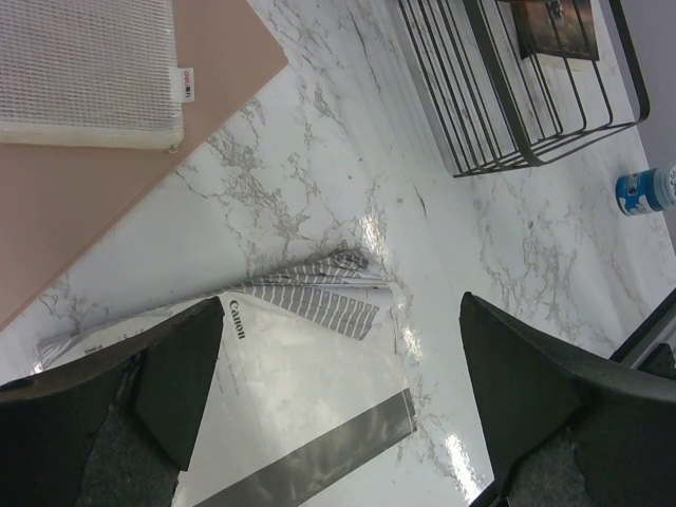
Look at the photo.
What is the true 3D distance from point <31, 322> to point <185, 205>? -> About 12.4 cm.
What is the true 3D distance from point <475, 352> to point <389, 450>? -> About 29.1 cm.
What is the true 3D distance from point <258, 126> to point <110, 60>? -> About 11.4 cm.
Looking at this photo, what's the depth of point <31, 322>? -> About 25.8 cm.
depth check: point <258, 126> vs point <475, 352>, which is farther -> Point <258, 126>.
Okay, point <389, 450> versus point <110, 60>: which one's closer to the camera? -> Point <110, 60>.
